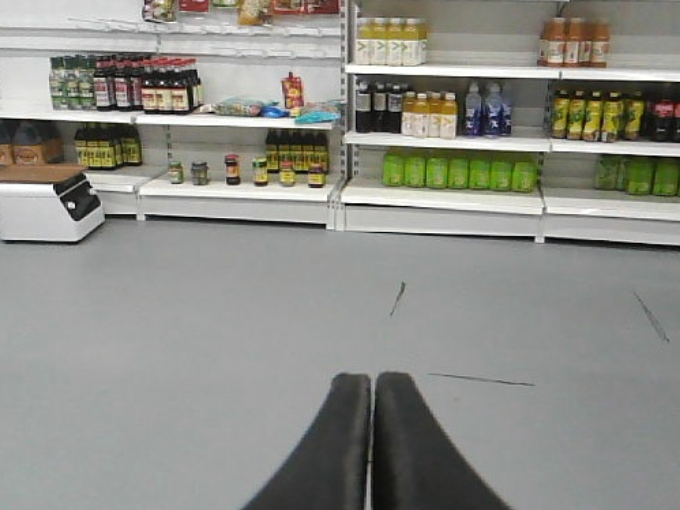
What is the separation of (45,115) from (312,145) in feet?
3.987

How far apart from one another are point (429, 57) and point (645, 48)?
92.4 cm

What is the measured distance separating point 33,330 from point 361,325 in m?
1.016

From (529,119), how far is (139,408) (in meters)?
2.166

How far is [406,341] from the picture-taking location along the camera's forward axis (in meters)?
2.061

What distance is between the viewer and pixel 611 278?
2.507 m

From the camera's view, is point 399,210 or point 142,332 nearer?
point 142,332

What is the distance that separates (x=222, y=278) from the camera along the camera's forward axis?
252.0cm

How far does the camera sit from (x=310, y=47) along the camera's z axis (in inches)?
123.56

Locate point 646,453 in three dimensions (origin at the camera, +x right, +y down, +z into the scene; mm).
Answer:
(712, 462, 1551)

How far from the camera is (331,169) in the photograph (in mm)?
3324

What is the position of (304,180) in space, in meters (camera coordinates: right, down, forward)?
(-0.168, -0.347, 3.164)

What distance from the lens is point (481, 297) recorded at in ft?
7.700

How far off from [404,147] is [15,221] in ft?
5.445

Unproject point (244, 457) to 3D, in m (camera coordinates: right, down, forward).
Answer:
(-0.218, 0.464, 1.562)

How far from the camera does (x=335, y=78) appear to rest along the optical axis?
3.178m

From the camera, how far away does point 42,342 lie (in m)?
2.080

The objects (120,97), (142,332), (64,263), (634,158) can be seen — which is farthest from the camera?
(120,97)

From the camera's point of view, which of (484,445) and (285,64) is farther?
(285,64)

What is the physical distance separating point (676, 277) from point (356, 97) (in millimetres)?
1500

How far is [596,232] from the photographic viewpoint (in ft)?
9.177

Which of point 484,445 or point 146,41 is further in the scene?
point 146,41

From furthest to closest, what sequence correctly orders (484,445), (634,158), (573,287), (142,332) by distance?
1. (634,158)
2. (573,287)
3. (142,332)
4. (484,445)
